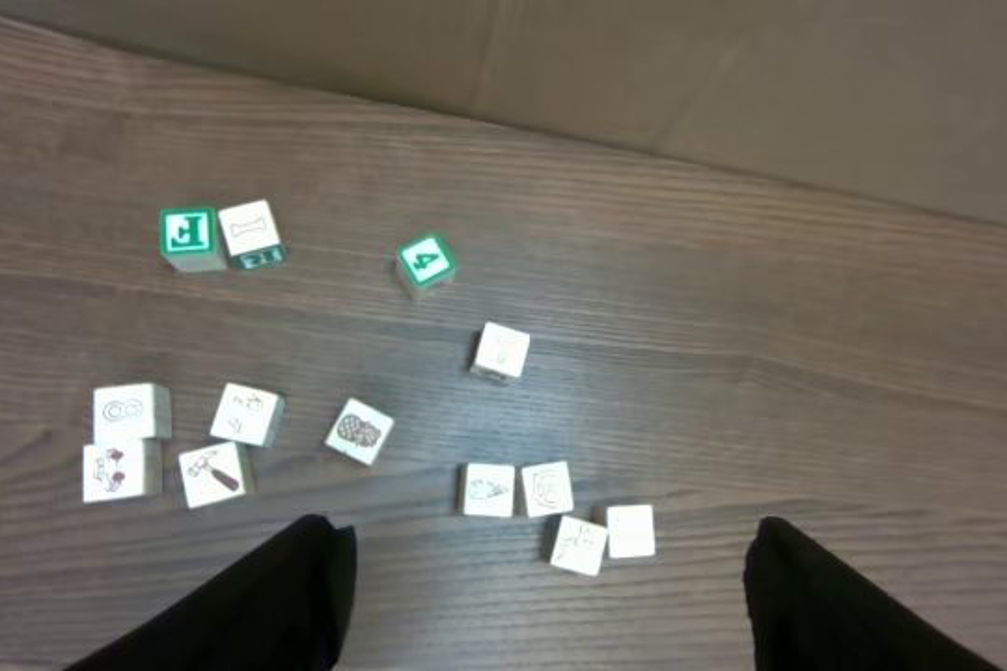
| lens-to-pale wooden cube located at (x=217, y=468) distance | 337 mm |
| gripper opening for the green-edged cube located at (x=191, y=250) | 32 mm |
| the green-edged cube located at (x=191, y=250) distance to camera | 361 mm |
| range the pale wooden cube located at (x=217, y=468) to the green-edged cube located at (x=191, y=250) | 131 mm |
